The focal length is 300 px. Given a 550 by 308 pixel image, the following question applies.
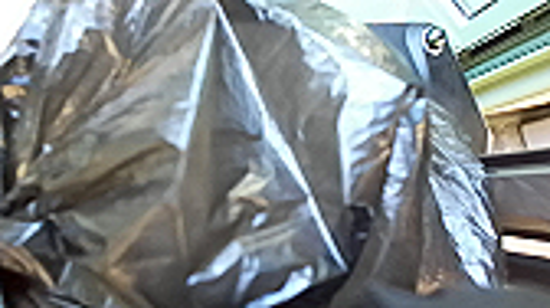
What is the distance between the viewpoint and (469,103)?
0.595 metres

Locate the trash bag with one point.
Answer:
(247, 139)

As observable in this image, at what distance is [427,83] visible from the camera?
549 millimetres

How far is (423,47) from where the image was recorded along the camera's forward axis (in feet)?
1.855

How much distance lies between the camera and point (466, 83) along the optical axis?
1.961ft

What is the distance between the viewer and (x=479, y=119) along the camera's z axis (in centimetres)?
60.5
